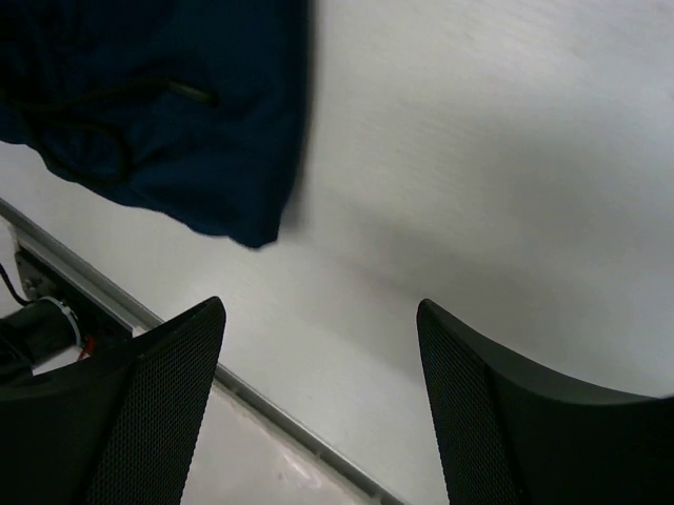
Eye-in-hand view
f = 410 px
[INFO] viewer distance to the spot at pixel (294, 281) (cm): 26.4
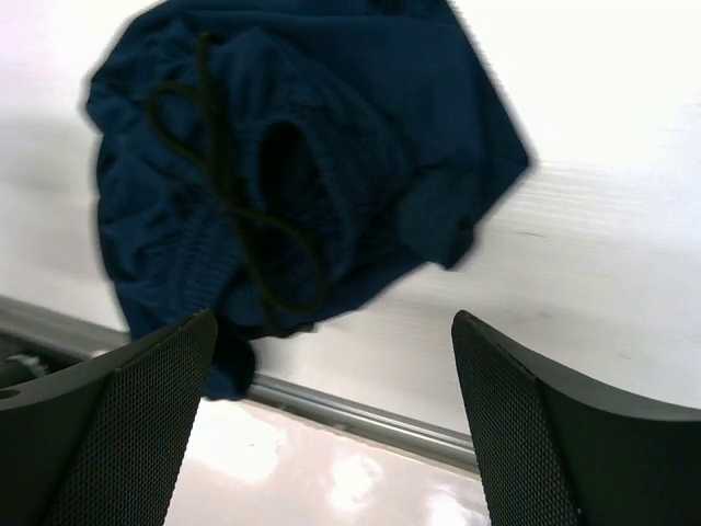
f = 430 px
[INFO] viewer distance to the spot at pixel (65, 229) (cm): 42.1
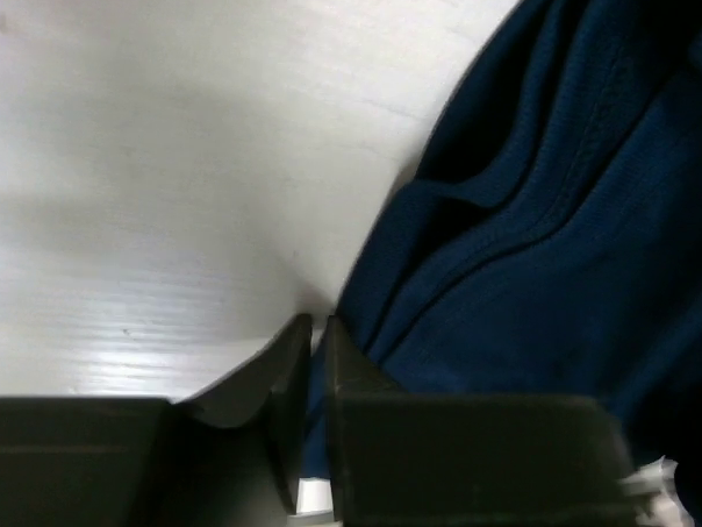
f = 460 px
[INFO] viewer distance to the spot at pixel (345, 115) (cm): 9.6
